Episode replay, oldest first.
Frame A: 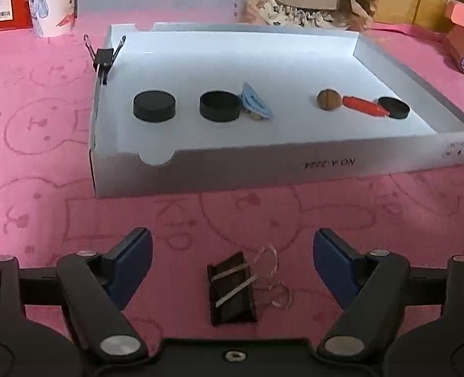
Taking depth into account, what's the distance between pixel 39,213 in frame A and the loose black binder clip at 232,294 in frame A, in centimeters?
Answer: 12.3 cm
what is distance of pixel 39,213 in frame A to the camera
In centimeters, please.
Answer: 20.6 cm
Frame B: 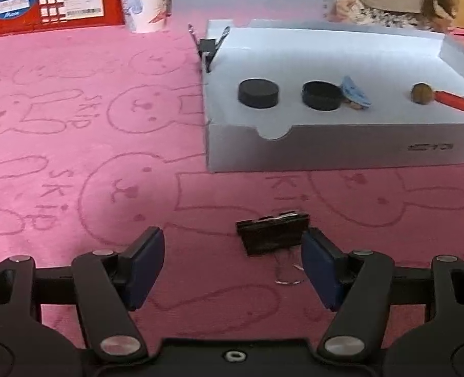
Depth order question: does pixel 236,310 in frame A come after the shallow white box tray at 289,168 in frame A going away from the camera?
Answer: No
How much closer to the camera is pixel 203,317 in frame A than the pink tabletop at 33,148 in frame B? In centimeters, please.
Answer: 7.7 cm
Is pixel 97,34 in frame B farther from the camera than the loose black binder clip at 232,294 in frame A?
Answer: Yes
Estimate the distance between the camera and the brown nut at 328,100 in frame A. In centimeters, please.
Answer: 32.0 cm
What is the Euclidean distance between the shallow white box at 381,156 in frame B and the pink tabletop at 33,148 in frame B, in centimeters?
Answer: 24.2 cm
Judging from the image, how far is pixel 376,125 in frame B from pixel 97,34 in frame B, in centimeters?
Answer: 39.5 cm
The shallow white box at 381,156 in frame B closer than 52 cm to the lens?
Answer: Yes
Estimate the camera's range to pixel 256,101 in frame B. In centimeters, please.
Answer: 29.2 cm
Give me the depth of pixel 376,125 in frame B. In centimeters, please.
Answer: 21.8 cm
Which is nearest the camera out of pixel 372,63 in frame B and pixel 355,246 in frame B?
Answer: Pixel 355,246 in frame B
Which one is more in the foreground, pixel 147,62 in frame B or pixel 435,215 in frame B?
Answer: Pixel 435,215 in frame B
